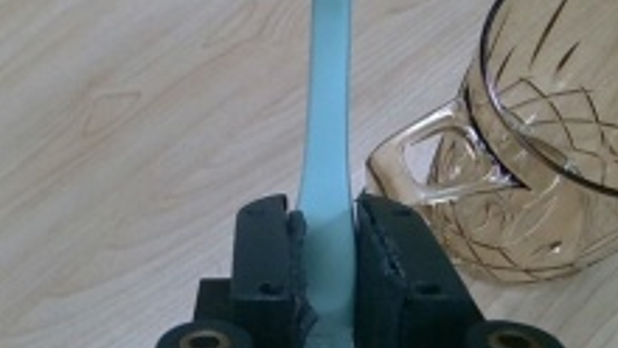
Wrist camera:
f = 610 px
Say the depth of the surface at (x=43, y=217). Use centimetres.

The camera is 25 centimetres from the surface at (x=43, y=217).

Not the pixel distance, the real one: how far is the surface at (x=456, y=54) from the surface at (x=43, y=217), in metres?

0.20 metres or so.

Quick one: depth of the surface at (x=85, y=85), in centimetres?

I'd estimate 28 centimetres.

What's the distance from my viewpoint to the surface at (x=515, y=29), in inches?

Approximately 8 inches.

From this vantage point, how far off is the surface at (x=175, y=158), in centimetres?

The surface at (x=175, y=158) sits about 26 centimetres away.

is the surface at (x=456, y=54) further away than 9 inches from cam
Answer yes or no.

yes

